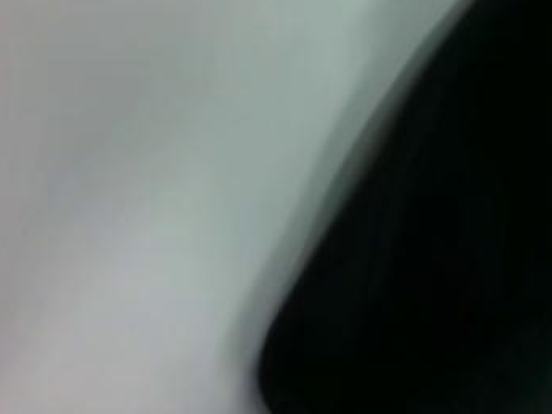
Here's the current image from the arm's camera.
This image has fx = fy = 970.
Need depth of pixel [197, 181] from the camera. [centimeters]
15.5
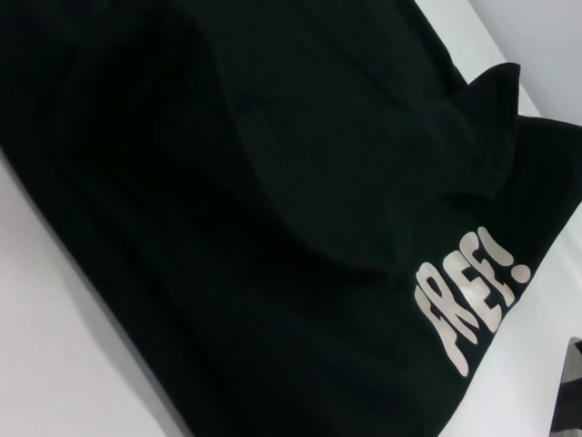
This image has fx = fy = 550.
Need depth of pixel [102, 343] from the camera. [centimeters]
16.5
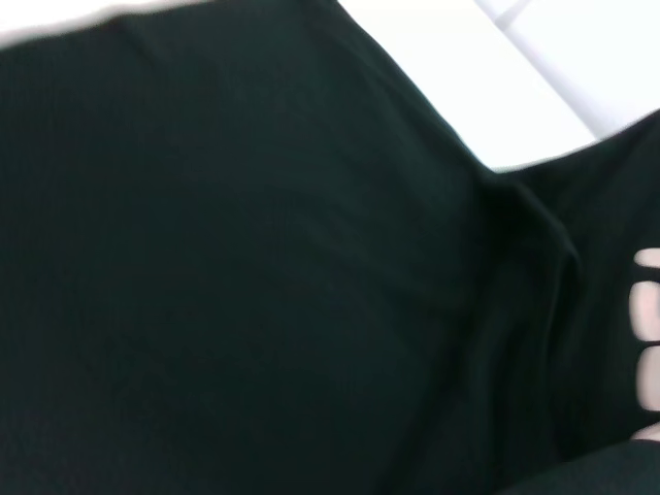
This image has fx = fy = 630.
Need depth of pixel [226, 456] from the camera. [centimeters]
25.6
